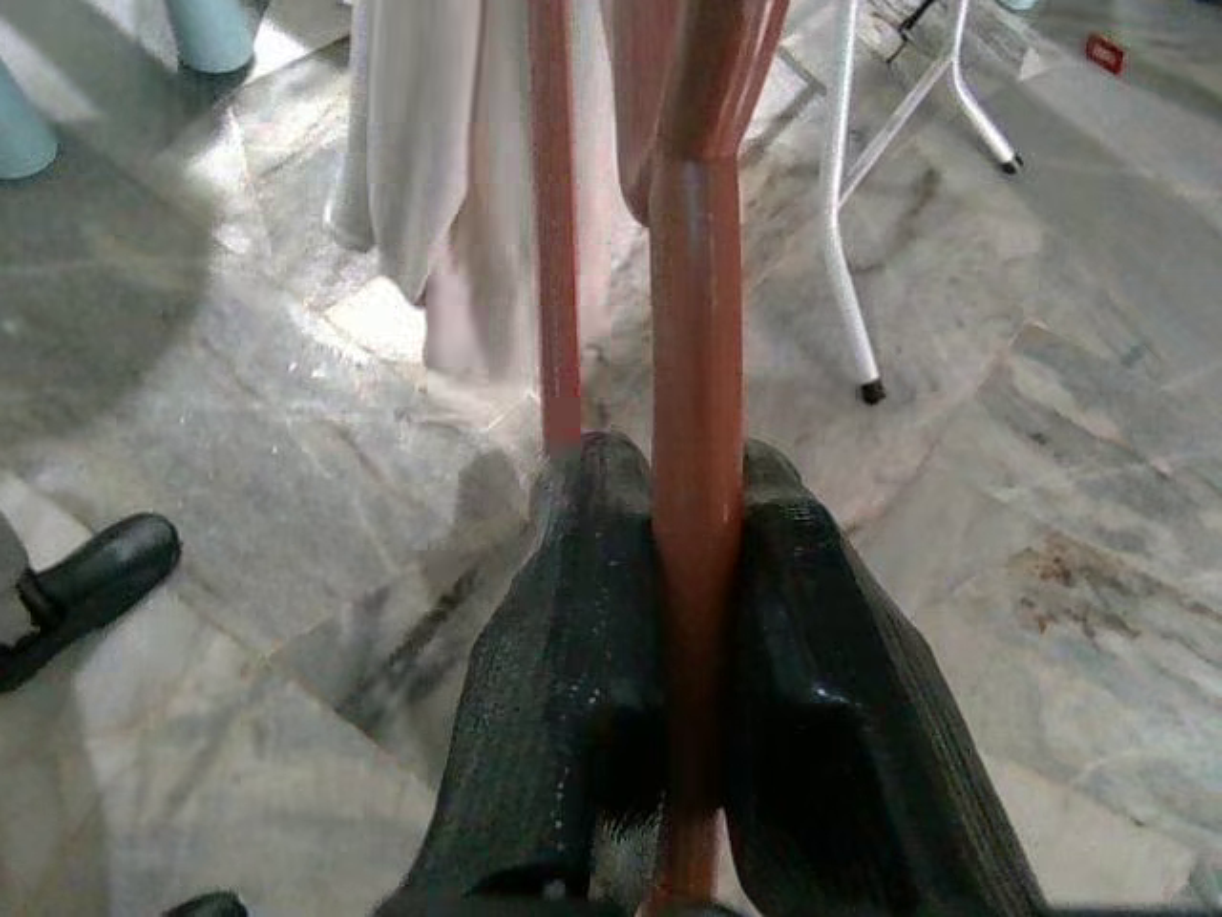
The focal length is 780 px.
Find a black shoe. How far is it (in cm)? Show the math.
Position in the image: (86, 575)
Endpoints: (55, 561), (100, 628)
Size in the image = sqrt((100 - 55)^2 + (628 - 561)^2) = 81 px
Physical size ≈ 6.6 cm
Distance = focal length * physical size / size in the image = 780 * 6.6 / 81 = 63.6 cm
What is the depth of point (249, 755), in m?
0.662
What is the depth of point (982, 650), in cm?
85.1
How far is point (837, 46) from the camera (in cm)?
73.7
